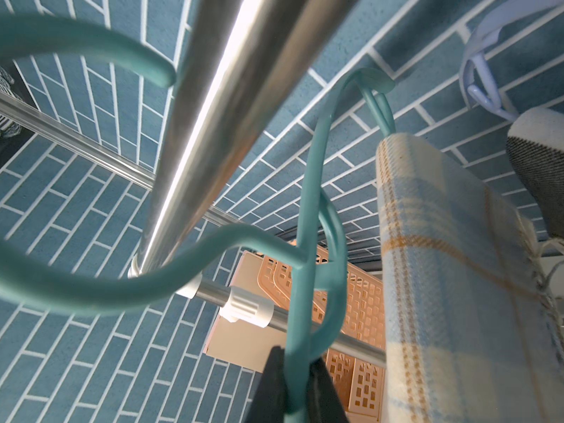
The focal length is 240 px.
need distance point (351,22) to point (484,30)
(a) 4.3 inches (b) 9.3 inches
a
Let me know how far beyond point (288,347) point (92,181) sits along the viewing direction.
(a) 9.9 inches (b) 28.0 inches (c) 19.8 inches (d) 14.0 inches
c
closest to cam between point (296,372) and point (484,30)?
(a) point (484,30) (b) point (296,372)
b
So how far away from us is point (134,319) in this picture?
(a) 12.2 inches (b) 21.6 inches (c) 6.9 inches
b
Find the depth of point (150,310).
(a) 22.4 inches (b) 11.4 inches
a
